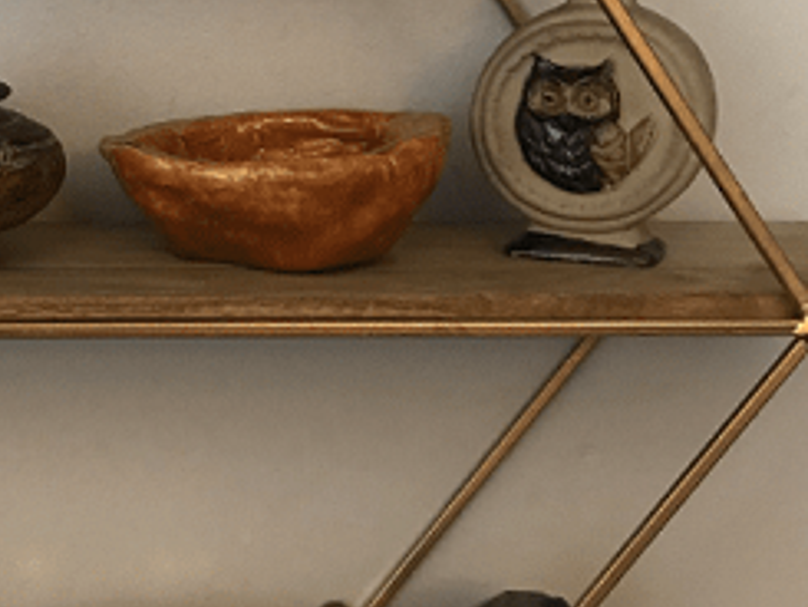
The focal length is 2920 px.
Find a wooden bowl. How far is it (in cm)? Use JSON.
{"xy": [281, 183], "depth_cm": 119.0}
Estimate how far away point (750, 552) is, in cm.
139.2
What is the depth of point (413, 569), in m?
1.381
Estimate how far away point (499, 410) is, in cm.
137.3
